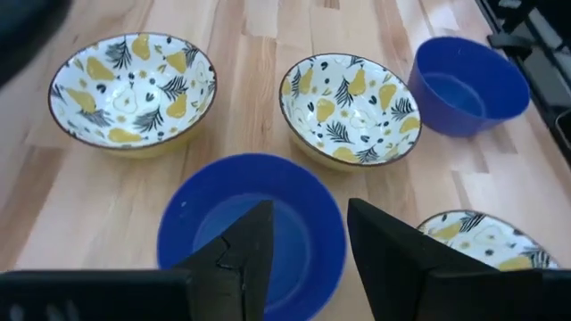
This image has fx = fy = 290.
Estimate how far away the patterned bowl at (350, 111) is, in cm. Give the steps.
Physical size ≈ 11.0 cm
Opposite edges: (291, 129), (408, 90)
Apparent size = sqrt((408 - 291)^2 + (129 - 90)^2) = 123 px
Depth = focal length * physical size / apparent size = 290 * 11.0 / 123 = 25.9 cm
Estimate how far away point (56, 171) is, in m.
0.24
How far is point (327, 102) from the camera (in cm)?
28.8
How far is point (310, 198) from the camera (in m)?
0.22
